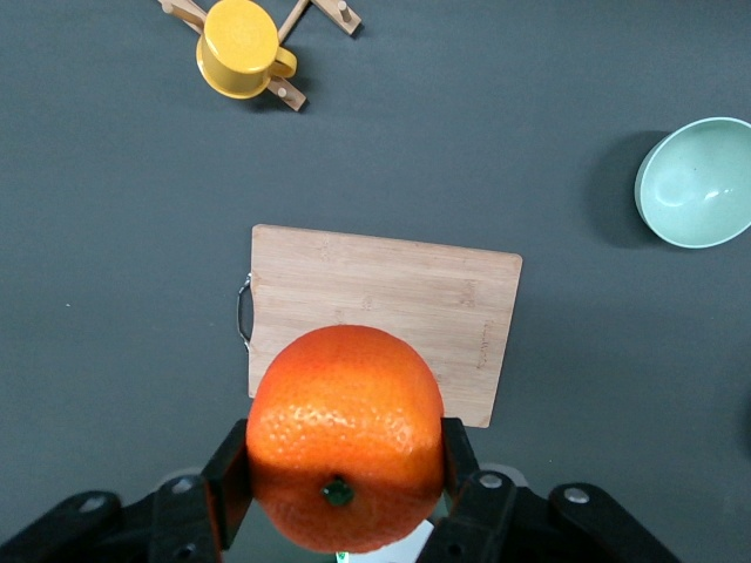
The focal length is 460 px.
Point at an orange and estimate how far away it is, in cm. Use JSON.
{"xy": [345, 446], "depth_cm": 12.5}
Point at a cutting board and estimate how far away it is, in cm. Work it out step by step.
Location: (441, 298)
Edge pixels: (254, 308), (506, 341)
Size in the image = √((506 - 254)² + (341 - 308)²) = 254 px
True size ≈ 32.4 cm
Depth = focal length · true size / size in the image = 460 · 32.4 / 254 = 58.7 cm
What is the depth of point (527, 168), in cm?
52.9
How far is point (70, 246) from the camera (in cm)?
58.6
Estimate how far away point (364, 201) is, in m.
0.55
